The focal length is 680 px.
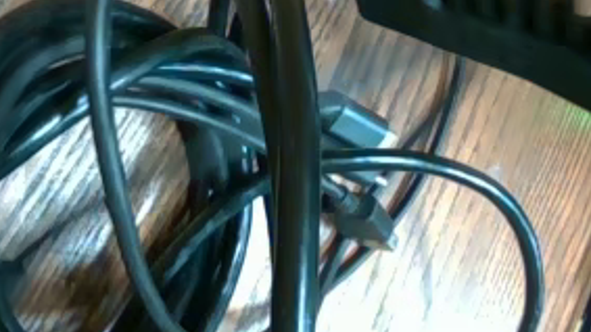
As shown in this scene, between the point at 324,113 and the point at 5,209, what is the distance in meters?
0.07

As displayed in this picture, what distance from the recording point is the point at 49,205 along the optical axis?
0.466 feet

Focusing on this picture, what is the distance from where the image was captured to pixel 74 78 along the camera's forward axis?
5.05 inches

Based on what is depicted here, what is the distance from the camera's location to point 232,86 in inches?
5.63

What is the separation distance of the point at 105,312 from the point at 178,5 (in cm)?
7.2

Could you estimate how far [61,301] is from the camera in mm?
148

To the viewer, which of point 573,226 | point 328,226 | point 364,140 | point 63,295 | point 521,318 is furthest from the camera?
point 573,226

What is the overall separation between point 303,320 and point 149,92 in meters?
0.07

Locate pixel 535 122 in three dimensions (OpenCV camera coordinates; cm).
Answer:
(9.2, -1.7, 25.8)

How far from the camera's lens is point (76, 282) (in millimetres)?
149

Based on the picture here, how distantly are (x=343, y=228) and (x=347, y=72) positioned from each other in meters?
0.04

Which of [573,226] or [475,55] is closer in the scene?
[475,55]

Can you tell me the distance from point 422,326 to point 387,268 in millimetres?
32

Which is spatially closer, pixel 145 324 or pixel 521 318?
pixel 145 324

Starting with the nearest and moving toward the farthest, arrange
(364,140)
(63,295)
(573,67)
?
(573,67) → (63,295) → (364,140)

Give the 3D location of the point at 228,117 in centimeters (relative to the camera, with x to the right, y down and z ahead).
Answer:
(-1.4, -1.0, 14.4)

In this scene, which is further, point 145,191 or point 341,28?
point 341,28

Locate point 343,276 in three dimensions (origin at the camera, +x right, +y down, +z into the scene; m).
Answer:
(0.014, 0.033, 0.202)

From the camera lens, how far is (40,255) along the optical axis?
14.3cm

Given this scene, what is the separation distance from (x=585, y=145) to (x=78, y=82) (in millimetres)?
227

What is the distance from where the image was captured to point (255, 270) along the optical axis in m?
0.18

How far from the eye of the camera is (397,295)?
0.728 ft

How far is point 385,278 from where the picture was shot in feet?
0.71
